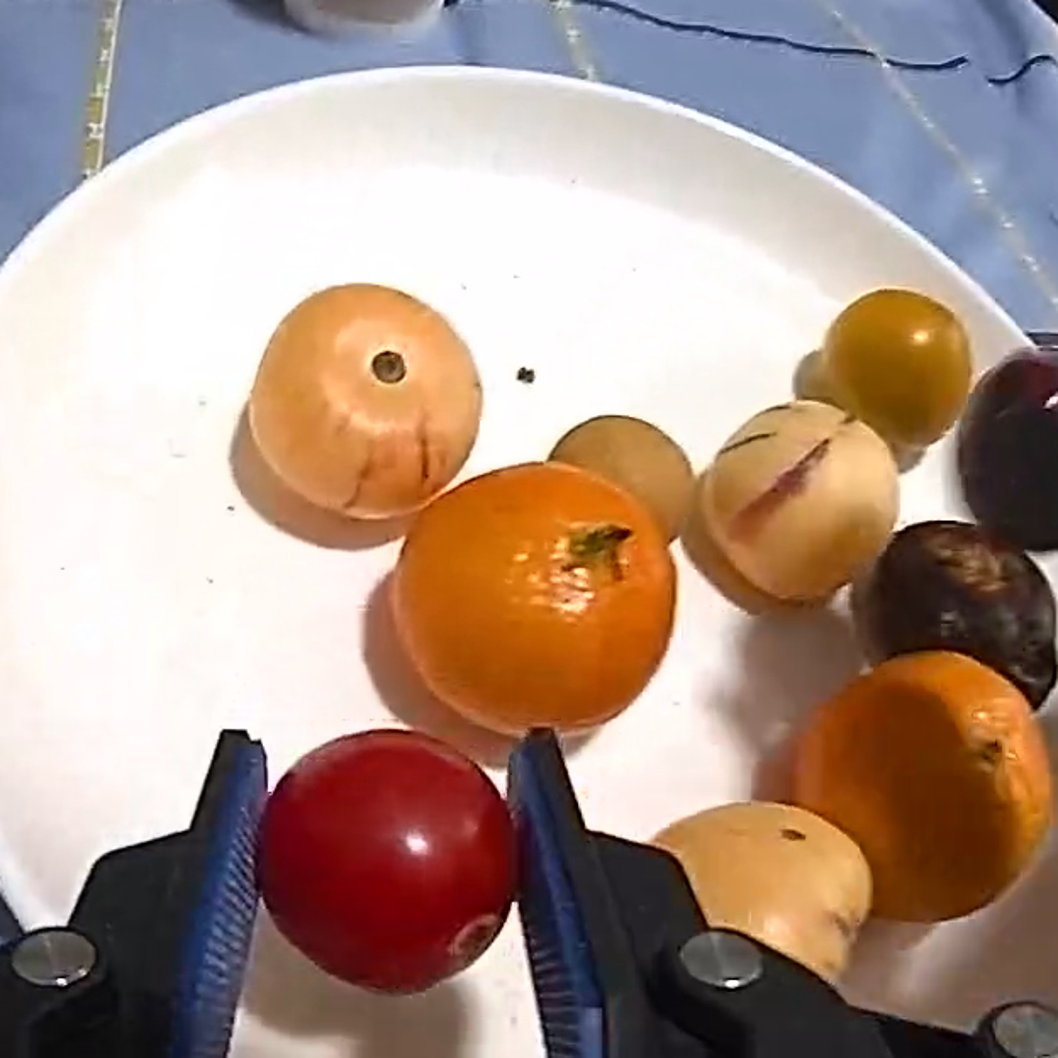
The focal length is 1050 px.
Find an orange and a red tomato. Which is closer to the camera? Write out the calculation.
Orange: at (534, 587), depth ~ 15.2 cm
Red tomato: at (384, 846), depth ~ 10.4 cm
Depths: 10.4 < 15.2
Answer: red tomato
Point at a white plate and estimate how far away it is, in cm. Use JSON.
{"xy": [111, 602], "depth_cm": 16.9}
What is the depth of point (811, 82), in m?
0.35
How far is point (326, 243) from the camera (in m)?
0.23
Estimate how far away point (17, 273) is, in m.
0.18
